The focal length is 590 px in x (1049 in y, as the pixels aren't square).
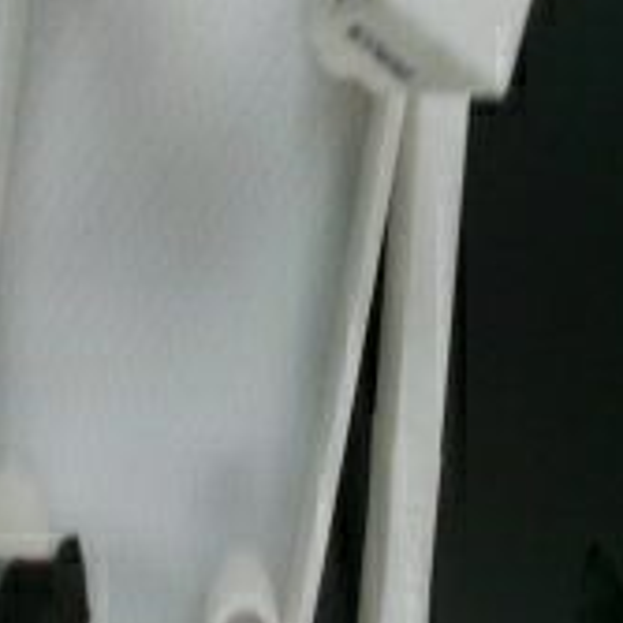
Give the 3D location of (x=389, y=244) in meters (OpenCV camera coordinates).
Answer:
(0.032, -0.015, 0.240)

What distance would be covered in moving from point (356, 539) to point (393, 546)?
0.027 meters

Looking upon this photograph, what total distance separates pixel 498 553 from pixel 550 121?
0.117 m

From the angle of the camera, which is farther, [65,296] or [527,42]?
[527,42]

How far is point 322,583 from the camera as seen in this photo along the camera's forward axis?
0.894 ft

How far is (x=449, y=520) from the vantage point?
282 millimetres

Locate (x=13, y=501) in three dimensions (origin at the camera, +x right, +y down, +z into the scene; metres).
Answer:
(-0.121, 0.044, 0.238)

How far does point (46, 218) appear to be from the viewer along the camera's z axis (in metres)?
0.235

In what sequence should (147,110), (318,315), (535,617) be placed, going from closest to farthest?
1. (147,110)
2. (318,315)
3. (535,617)

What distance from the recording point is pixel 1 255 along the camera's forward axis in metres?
0.232

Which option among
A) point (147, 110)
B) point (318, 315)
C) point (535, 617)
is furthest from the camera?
point (535, 617)

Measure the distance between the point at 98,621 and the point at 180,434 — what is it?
5.8 cm

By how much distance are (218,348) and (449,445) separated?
4.35 inches

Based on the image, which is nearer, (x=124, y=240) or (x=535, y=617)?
(x=124, y=240)

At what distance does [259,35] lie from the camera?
242 mm

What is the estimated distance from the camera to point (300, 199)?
9.92 inches

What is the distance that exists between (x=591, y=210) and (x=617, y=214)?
0.044 ft

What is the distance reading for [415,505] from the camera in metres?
0.249

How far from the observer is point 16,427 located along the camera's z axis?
24.2 cm

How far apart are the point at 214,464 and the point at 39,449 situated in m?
0.073

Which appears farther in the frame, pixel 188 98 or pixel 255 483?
pixel 255 483

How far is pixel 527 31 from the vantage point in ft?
0.863

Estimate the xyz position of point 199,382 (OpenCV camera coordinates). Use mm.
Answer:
(-48, 17, 254)
